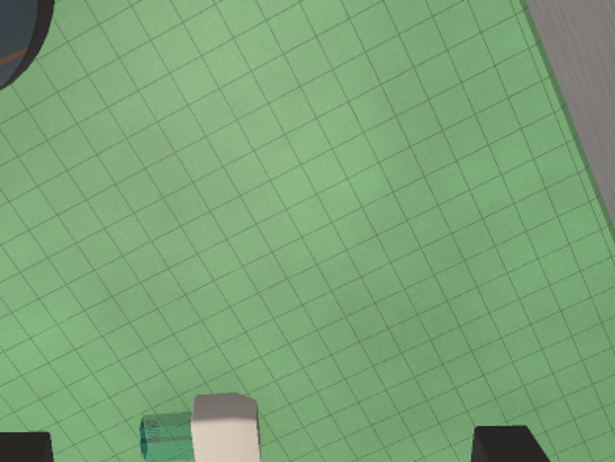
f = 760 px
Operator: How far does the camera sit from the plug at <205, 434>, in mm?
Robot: 207 mm
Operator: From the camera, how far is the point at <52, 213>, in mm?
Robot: 197 mm
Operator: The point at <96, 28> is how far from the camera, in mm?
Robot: 181 mm
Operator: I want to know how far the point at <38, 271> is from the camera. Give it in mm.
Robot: 203 mm
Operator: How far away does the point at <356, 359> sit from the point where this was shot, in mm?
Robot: 218 mm
